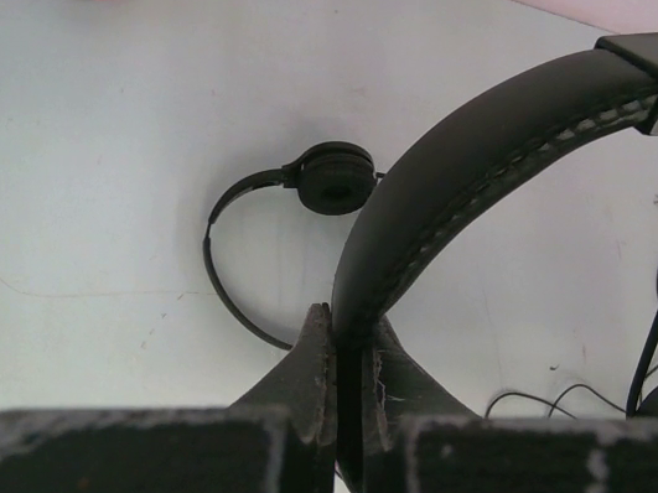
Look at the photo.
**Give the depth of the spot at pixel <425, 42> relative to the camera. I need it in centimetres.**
Roughly 59.0 centimetres from the viewpoint.

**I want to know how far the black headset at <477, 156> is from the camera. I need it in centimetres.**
Roughly 9.3 centimetres.

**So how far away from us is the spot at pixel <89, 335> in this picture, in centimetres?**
Roughly 40.4 centimetres.

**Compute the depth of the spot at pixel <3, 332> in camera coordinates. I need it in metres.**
Roughly 0.386 metres.

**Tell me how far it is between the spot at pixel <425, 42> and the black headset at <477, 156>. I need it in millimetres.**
Roughly 546 millimetres in a straight line.

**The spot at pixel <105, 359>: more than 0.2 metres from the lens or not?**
yes

